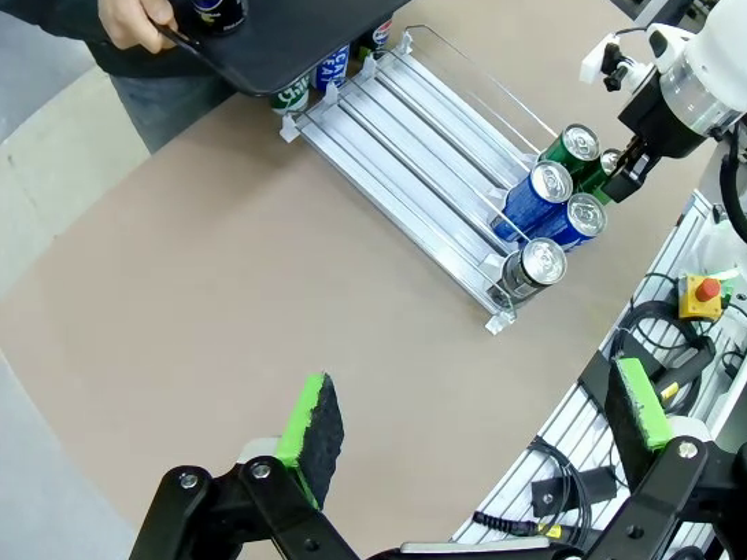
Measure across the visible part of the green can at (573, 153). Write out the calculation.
Physical size ≈ 4.9 cm
Edges: (556, 137), (586, 165)
Size in the image = sqrt((586 - 556)^2 + (165 - 137)^2) = 41 px
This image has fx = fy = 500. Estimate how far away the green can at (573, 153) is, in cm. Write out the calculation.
Distance = focal length * physical size / size in the image = 500 * 4.9 / 41 = 59.8 cm
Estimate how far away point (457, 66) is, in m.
0.73
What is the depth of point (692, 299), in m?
0.82
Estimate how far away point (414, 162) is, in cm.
65.4
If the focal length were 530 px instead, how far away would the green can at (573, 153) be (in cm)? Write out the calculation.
Distance = focal length * physical size / size in the image = 530 * 4.9 / 41 = 63.3 cm
